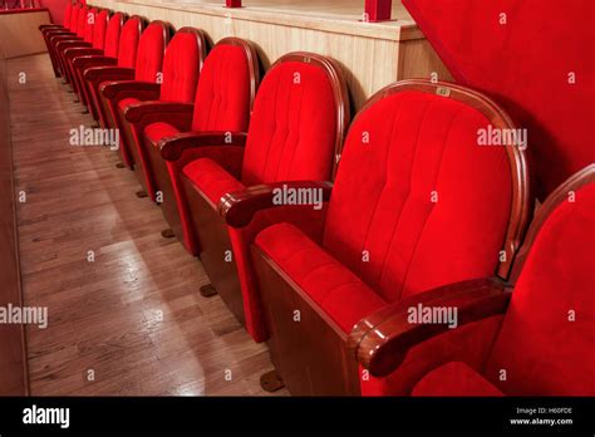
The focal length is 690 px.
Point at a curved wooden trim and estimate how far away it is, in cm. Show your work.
Pixel: (512, 155)
Endpoints: (422, 79), (527, 225)
Apparent span = √((527 − 422)² + (225 − 79)²) = 180 px
True span ≈ 44.4 cm
Depth = focal length × true span ÷ apparent span = 690 × 44.4 ÷ 180 = 170.2 cm
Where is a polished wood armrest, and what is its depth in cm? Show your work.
Pixel: (404, 334)
Endpoints: (352, 352), (509, 284)
Apparent span = √((509 − 352)² + (352 − 284)²) = 171 px
True span ≈ 39.3 cm
Depth = focal length × true span ÷ apparent span = 690 × 39.3 ÷ 171 = 158.6 cm
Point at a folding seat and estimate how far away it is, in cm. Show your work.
Pixel: (387, 229)
Endpoints: (261, 382), (497, 108)
Apparent span = √((497 − 261)² + (382 − 108)²) = 362 px
True span ≈ 100.6 cm
Depth = focal length × true span ÷ apparent span = 690 × 100.6 ÷ 362 = 191.8 cm
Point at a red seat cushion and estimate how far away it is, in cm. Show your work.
Pixel: (319, 275)
Endpoints: (265, 229), (367, 314)
Apparent span = √((367 − 265)² + (314 − 229)²) = 133 px
True span ≈ 36.0 cm
Depth = focal length × true span ÷ apparent span = 690 × 36.0 ÷ 133 = 186.8 cm
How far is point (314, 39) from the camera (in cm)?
257.1
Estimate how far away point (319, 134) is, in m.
2.372
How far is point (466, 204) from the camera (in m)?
1.788
